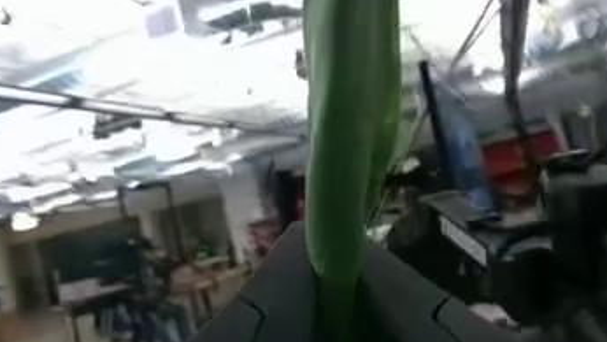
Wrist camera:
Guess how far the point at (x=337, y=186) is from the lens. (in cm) 8.5 centimeters
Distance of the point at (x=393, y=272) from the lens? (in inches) 3.3 inches
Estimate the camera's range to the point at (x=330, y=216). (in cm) 8.6 centimeters
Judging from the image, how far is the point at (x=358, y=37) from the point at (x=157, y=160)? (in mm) 4863 millimeters
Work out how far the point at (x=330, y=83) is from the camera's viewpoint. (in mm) 83 millimeters
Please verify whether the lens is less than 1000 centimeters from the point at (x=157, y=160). yes
